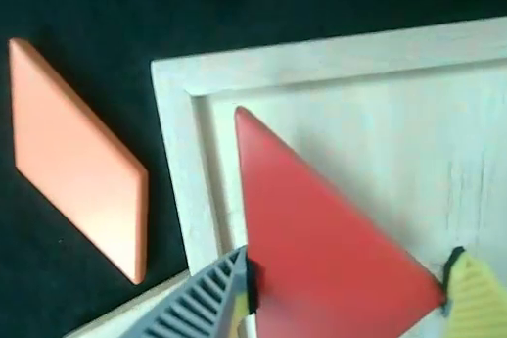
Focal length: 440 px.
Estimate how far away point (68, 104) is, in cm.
12.2
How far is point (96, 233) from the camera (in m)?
0.133
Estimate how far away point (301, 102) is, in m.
0.124
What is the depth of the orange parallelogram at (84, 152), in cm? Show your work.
True span ≈ 2.8 cm
Edge pixels: (42, 192), (109, 129)
Span in the image = sqrt((109 - 42)^2 + (192 - 129)^2) = 92 px
Distance from the camera = focal length * true span / span in the image = 440 * 2.8 / 92 = 13.4 cm
